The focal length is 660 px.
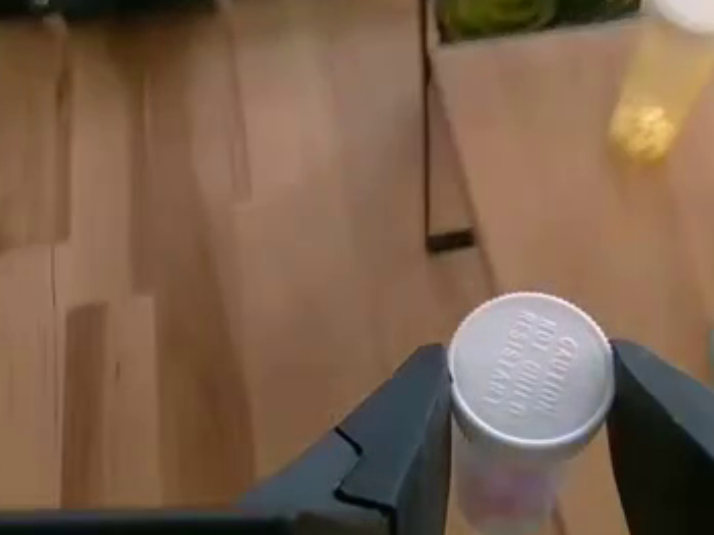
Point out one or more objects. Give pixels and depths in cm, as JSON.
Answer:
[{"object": "white cap", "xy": [531, 373], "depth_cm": 9.6}, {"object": "pinkish medicine bottle", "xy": [517, 481], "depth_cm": 10.3}]

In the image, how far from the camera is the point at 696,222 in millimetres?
198

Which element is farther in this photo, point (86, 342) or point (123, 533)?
point (86, 342)

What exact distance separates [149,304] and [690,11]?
297 millimetres

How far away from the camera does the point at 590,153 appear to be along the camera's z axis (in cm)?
21.4

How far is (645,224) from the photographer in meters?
0.200

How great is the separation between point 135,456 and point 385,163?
203mm

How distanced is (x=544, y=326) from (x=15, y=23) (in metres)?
0.477

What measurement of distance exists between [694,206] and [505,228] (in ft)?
0.209

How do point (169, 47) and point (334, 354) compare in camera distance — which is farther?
point (169, 47)

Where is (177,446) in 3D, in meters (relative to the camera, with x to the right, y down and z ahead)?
(-0.083, 0.085, 0.333)

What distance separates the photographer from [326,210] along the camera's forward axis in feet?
1.263

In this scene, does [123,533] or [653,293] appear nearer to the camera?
[123,533]

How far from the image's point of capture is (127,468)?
331 millimetres

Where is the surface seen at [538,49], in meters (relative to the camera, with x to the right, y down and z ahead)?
(0.067, -0.081, 0.236)

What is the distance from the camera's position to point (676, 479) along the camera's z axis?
0.071m

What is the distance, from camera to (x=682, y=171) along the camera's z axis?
207 millimetres

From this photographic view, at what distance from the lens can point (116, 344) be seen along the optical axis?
0.360 meters
